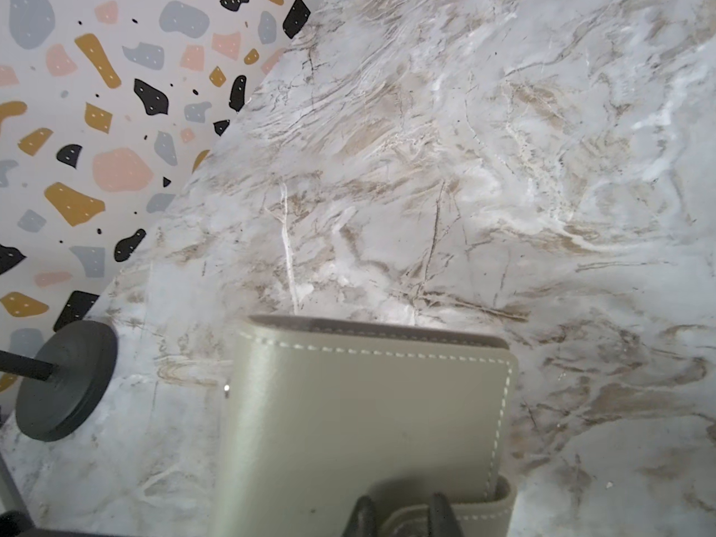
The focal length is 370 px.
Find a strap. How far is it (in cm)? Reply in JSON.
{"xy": [483, 520], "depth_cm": 9.9}
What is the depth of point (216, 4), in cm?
48.8
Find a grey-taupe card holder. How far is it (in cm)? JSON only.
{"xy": [364, 408], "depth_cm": 8.8}
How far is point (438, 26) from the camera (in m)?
0.414
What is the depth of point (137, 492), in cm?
30.3
